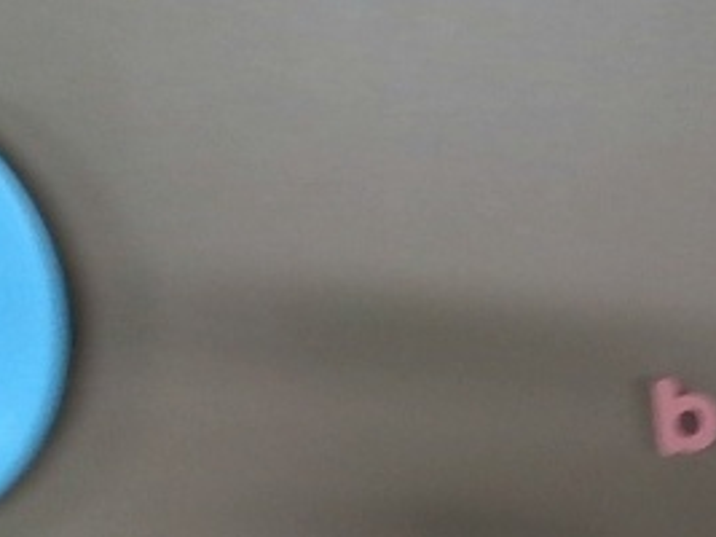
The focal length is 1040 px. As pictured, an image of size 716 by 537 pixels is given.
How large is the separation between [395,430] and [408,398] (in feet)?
0.048

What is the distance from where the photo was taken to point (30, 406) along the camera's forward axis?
1.358 ft

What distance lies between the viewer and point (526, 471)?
1.394 feet

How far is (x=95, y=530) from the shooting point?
0.440m

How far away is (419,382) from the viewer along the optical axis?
42.3 centimetres

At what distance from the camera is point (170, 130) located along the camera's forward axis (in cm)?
41.6

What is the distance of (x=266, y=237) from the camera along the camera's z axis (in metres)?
0.419

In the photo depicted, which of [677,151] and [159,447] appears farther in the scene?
[159,447]

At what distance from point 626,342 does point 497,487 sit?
0.080 metres

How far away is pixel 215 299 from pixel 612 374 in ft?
0.537

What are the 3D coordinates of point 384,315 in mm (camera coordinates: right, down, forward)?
(11, 20, 420)

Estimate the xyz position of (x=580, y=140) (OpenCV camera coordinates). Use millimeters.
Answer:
(87, -49, 406)

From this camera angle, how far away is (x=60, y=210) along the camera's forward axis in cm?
42.3

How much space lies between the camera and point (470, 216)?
0.413 m

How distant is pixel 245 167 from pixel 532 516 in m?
0.185

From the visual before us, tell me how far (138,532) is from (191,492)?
0.030 metres

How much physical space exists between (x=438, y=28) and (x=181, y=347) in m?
0.162

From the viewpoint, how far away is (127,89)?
1.363 ft

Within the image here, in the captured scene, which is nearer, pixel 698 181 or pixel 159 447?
pixel 698 181

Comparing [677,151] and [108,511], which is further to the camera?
[108,511]

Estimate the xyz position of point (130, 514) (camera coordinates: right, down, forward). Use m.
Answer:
(-0.095, 0.104, 0.438)
